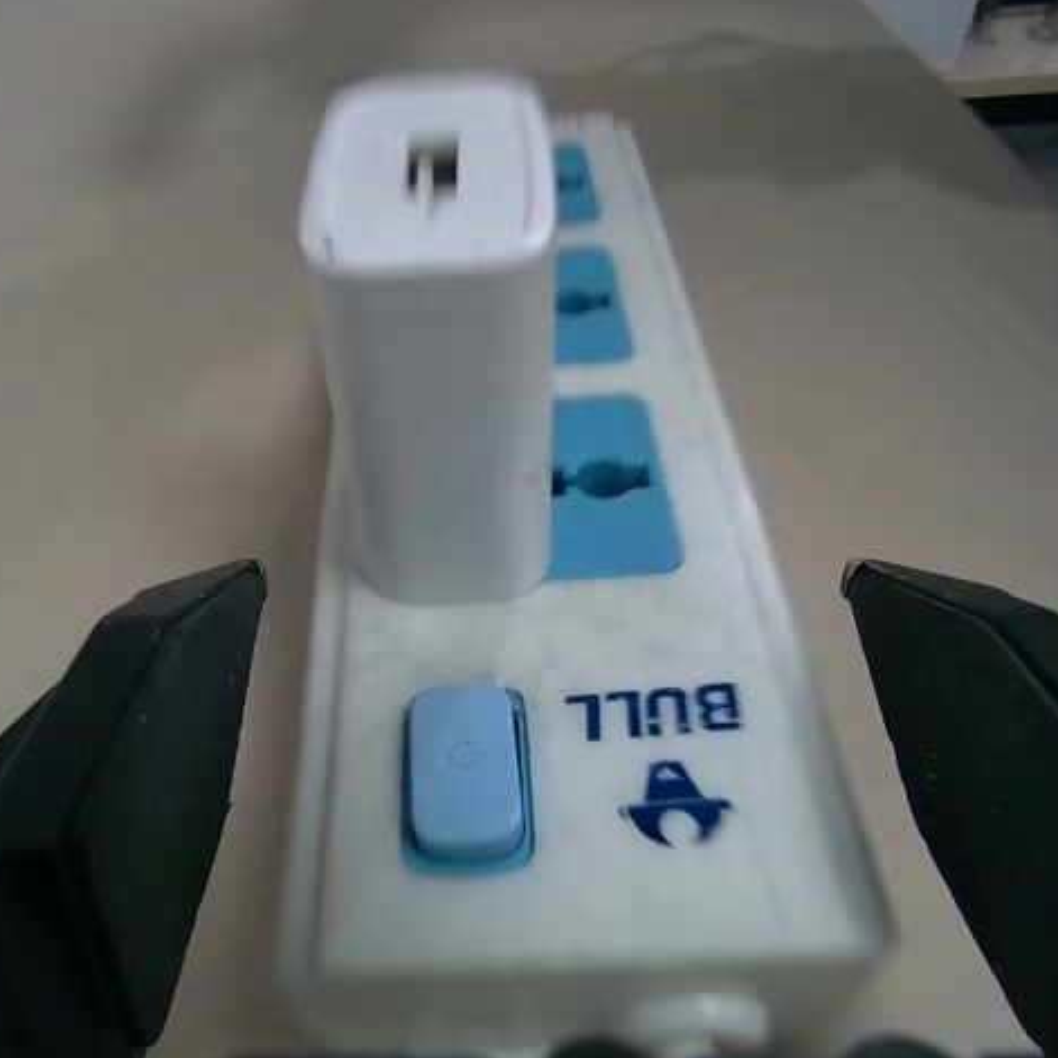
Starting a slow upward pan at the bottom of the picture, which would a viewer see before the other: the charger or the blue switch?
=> the blue switch
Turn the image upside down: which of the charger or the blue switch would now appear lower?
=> the charger
